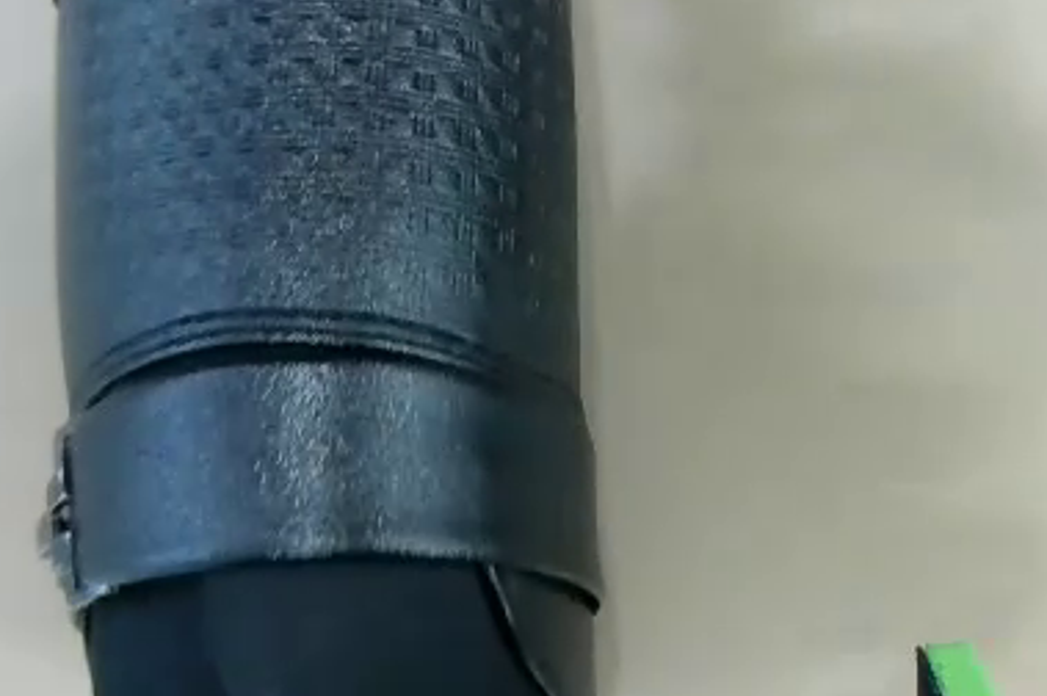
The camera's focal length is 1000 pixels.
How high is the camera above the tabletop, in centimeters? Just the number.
17.8
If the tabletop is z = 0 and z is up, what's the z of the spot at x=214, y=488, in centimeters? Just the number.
8.5
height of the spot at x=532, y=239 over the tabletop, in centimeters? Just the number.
5.3
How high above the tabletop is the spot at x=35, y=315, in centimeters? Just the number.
0.0
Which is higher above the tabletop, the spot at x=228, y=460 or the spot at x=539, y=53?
spot at x=228, y=460
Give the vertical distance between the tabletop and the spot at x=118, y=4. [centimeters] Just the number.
4.8
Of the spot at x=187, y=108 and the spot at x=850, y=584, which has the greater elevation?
spot at x=187, y=108
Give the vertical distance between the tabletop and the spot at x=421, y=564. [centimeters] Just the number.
8.6
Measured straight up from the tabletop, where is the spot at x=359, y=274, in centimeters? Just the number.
6.9
